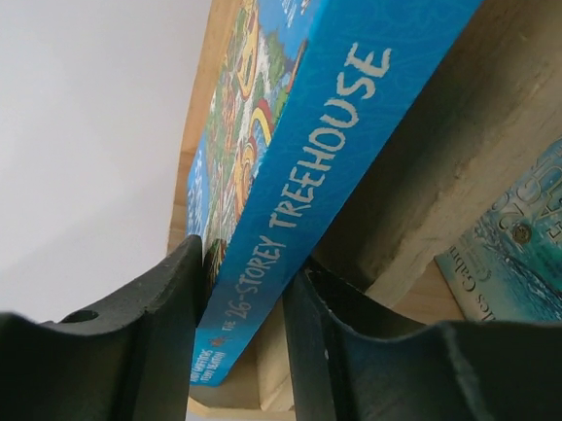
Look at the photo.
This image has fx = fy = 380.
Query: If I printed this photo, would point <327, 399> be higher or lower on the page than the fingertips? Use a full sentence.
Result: In the photo, point <327, 399> appears lower than the fingertips.
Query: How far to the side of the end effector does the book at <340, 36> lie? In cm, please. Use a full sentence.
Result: Centering the tool tip on the book at <340, 36> calls for a sideways translation of 1.9 cm right.
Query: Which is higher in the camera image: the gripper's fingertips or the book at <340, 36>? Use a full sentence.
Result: In the camera image, the book at <340, 36> appears higher than the gripper's fingertips.
